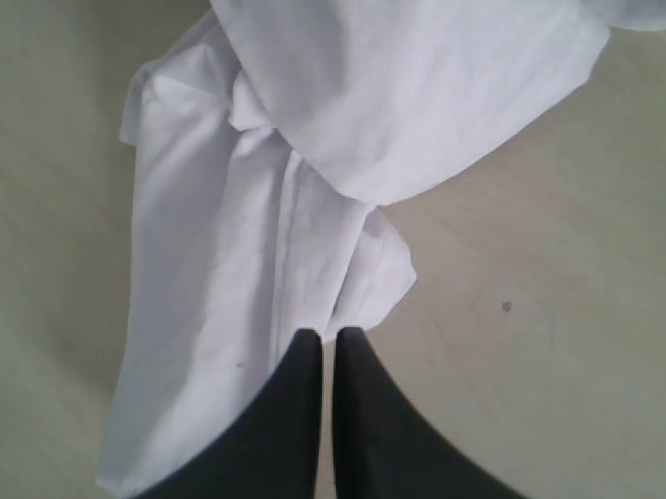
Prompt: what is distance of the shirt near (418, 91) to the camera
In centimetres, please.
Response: Around 17.8cm.

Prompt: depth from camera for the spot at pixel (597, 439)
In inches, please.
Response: 9.3in, roughly.

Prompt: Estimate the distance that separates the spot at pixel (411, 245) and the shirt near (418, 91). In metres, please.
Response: Approximately 0.091m.

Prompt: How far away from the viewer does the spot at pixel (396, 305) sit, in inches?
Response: Depth: 10.1in.

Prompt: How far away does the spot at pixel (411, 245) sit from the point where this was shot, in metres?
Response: Looks like 0.252m.

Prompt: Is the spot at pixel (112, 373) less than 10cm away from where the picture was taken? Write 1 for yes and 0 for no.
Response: 0

